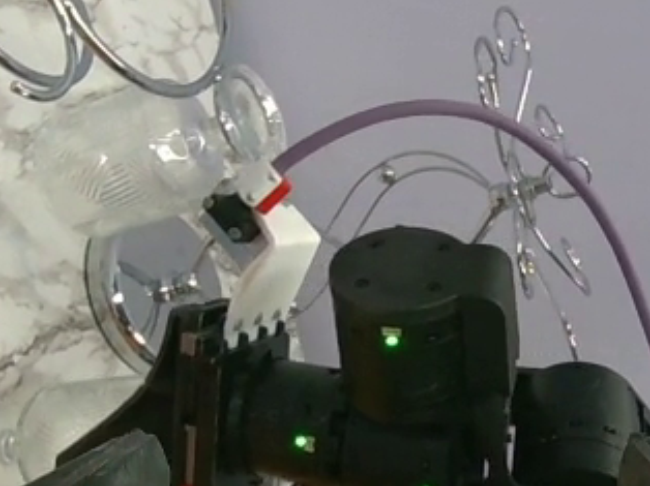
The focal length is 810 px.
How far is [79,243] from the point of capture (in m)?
0.644

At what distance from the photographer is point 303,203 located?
0.927 m

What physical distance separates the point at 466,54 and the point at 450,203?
0.149 metres

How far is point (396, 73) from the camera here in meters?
0.873

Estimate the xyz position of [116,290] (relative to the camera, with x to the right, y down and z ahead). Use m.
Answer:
(-0.156, 0.038, 0.641)

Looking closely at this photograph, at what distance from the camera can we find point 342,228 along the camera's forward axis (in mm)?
902

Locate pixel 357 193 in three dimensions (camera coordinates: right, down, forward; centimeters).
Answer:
(3.6, -5.2, 89.4)

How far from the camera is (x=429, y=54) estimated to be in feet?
2.810

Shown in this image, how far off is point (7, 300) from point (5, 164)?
100 mm

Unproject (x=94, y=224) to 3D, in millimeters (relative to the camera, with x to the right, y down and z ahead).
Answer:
(-120, -8, 449)

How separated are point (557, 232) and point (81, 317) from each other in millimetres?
453

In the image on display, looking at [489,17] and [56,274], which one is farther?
[489,17]

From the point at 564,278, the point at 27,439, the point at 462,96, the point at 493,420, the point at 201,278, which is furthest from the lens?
the point at 462,96

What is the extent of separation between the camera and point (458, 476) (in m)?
0.333

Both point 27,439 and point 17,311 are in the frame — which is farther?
point 17,311

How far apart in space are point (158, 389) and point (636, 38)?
1.936ft

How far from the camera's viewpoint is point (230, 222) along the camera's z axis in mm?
372

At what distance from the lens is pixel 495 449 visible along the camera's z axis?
1.036 feet

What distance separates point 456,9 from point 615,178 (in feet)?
0.772

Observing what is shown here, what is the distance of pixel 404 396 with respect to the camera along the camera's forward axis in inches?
12.34

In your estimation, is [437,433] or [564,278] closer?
[437,433]

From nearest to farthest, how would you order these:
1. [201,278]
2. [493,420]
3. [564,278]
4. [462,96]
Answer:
[493,420], [201,278], [564,278], [462,96]

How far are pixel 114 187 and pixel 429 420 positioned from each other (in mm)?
203
